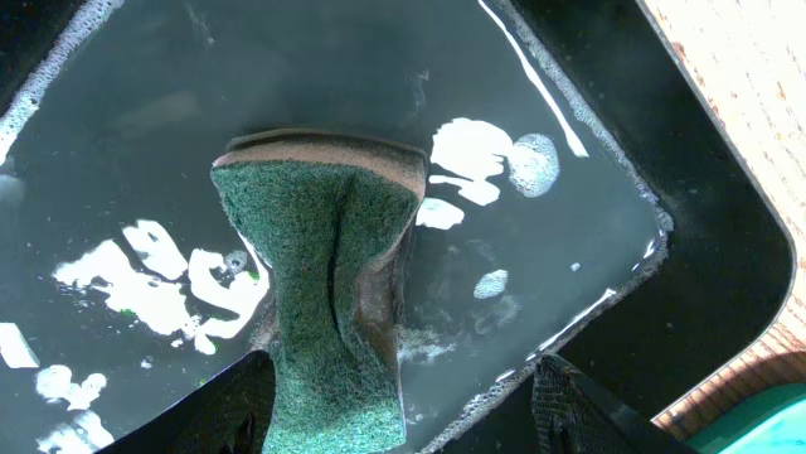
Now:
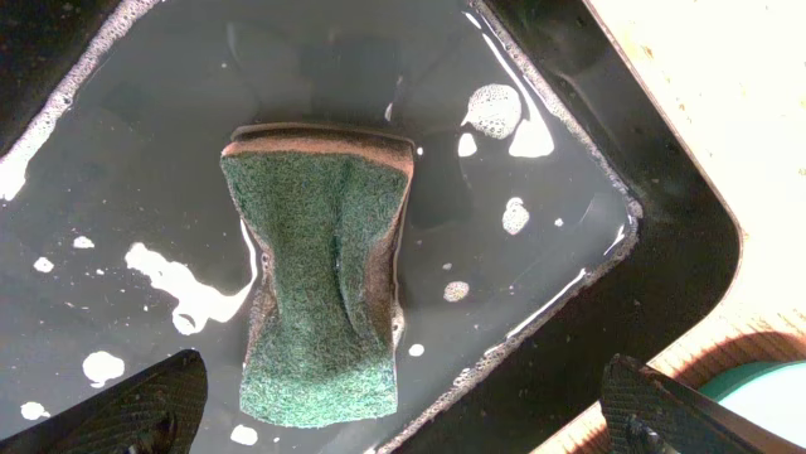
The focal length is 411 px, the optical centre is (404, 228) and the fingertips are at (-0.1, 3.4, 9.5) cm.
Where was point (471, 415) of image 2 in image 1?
[485, 446]
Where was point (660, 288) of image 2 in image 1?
[695, 308]
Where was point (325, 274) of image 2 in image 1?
[323, 297]
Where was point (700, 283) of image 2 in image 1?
[743, 304]
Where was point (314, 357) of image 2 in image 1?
[312, 390]
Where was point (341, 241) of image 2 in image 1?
[337, 261]
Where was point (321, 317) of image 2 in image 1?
[320, 344]
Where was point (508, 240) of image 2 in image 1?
[529, 255]
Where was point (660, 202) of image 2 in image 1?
[696, 215]
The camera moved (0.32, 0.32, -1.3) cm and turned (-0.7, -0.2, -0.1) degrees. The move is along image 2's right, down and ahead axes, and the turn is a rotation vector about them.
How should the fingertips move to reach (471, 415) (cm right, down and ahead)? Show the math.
Match in image 1: (485, 446)
Lens distortion: small
Corrected for the turn = (485, 446) rotated by (0.7, 0.2, 0.1) degrees = (486, 440)
Disparity in y = 440 − 415 = 25 px
Pixels from centre = 440 − 228 = 212 px
Depth = (focal length × move down − pixels from centre × move ahead) ÷ disparity = (411 × 0.32 − 212 × (-1.3)) ÷ 25 = (131.52 − (-275.6)) ÷ 25 = 407.12 ÷ 25 = 16.3 cm
Right of the camera = (x − centre x) × depth ÷ focal length = (471 − 404) × 16.3 ÷ 411 = 2.7 cm
Down from the camera = (y − centre y) × depth ÷ focal length = (415 − 228) × 16.3 ÷ 411 = 7.4 cm
Offset = (right, down, depth) − fingertips = (2.7, 7.4, 16.3) − (-0.1, 3.4, 9.5) = (2.8, 4.0, 6.8) cm
Between the fingers? no
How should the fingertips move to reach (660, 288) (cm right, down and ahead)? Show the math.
Match in image 1: (695, 308)
Lens distortion: small
Corrected for the turn = (695, 308) rotated by (0.7, 0.2, 0.1) degrees = (696, 304)
Disparity in x = 696 − 660 = 36 px
Pixels from centre = 696 − 404 = 292 px
Depth = (focal length × move right − pixels from centre × move ahead) ÷ disparity = (411 × 0.32 − 292 × (-1.3)) ÷ 36 = (131.52 − (-379.6)) ÷ 36 = 511.12 ÷ 36 = 14.2 cm
Right of the camera = (x − centre x) × depth ÷ focal length = (660 − 404) × 14.2 ÷ 411 = 8.8 cm
Down from the camera = (y − centre y) × depth ÷ focal length = (288 − 228) × 14.2 ÷ 411 = 2.1 cm
Offset = (right, down, depth) − fingertips = (8.8, 2.1, 14.2) − (-0.1, 3.4, 9.5) = (8.9, -1.3, 4.7) cm
Between the fingers? no
